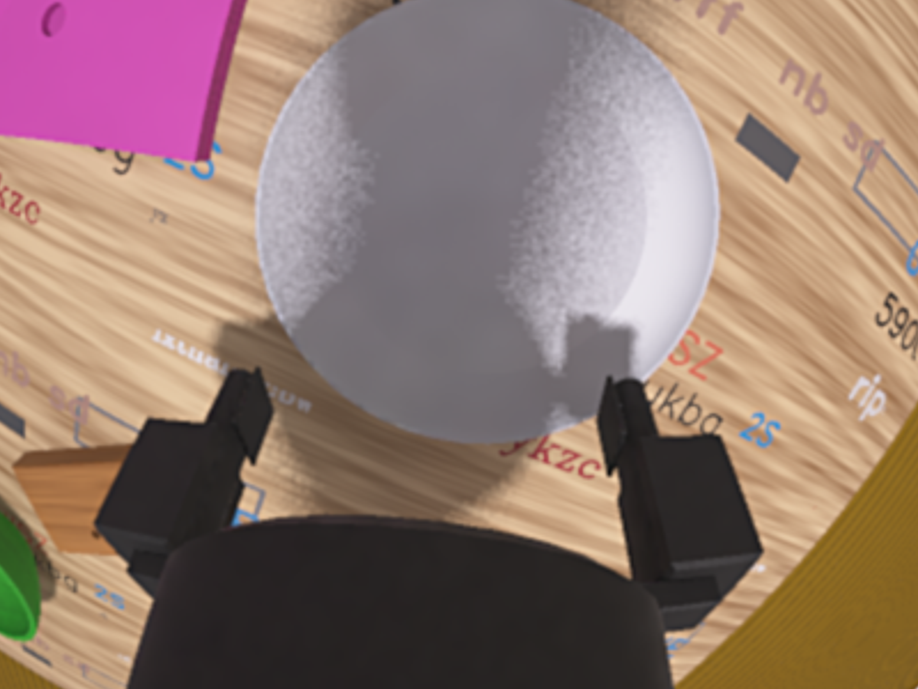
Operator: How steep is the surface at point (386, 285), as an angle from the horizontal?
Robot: 0 degrees.
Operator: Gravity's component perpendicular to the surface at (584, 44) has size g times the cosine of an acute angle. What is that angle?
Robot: 21 degrees.
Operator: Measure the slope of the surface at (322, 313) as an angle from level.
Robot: 20 degrees.
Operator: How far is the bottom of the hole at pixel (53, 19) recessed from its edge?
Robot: 4mm.
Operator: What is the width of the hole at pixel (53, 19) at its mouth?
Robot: 12mm.
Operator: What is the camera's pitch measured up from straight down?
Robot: 21 degrees.
